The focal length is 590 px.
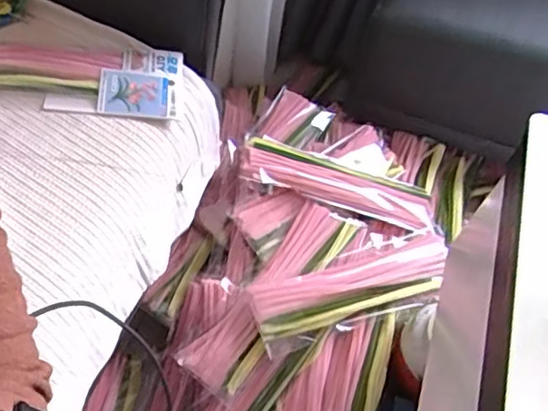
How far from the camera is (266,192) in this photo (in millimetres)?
876

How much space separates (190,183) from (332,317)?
25.8 centimetres

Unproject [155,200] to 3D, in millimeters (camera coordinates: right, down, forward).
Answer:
(-142, -6, 691)

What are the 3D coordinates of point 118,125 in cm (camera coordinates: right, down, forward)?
(-18.9, -9.7, 69.5)

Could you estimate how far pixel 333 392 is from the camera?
0.810 m

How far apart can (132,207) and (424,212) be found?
0.498m

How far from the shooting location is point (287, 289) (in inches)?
31.85

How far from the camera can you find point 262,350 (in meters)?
0.783

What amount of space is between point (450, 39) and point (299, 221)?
42.9 cm

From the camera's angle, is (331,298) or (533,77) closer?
(331,298)

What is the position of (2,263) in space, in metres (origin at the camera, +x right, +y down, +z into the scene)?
(-0.166, 0.036, 0.341)

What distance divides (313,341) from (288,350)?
0.120 feet

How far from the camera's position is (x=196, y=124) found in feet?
2.510

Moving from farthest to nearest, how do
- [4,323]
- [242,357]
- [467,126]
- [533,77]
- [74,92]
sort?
[467,126] → [533,77] → [242,357] → [74,92] → [4,323]

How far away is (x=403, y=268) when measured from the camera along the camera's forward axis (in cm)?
87.3

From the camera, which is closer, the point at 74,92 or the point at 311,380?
the point at 74,92

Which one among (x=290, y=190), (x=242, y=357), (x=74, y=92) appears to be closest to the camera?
(x=74, y=92)

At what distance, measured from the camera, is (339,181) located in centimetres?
93.4

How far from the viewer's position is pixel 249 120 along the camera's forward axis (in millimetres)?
1136

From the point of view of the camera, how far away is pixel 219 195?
0.952m

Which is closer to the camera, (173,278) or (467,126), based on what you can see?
(173,278)

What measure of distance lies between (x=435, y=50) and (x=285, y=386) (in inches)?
24.77

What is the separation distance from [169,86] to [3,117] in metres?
0.209
